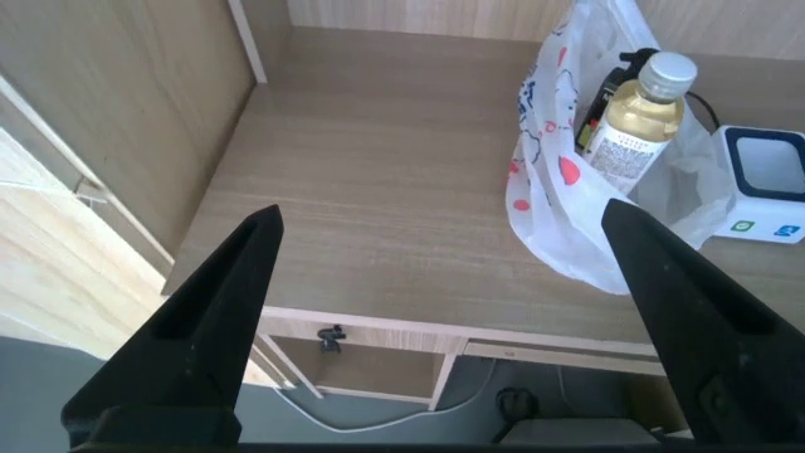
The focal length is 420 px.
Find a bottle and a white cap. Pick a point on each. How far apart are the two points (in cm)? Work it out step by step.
Bottle: pixel (642, 120), depth ≈ 35.4 cm
White cap: pixel (667, 76), depth ≈ 32.6 cm
Offset in the image plane ≈ 2.8 cm
Depth offset = 35.4 − 32.6 = 2.8 cm
Straight-line distance = √(offset in the image plane² + depth offset²) = √(2.8² + 2.8²) = 4.0 cm
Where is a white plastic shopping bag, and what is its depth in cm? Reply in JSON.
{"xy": [560, 193], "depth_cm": 39.4}
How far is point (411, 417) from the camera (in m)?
0.992
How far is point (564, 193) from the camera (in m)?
0.391
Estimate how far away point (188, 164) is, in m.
0.464
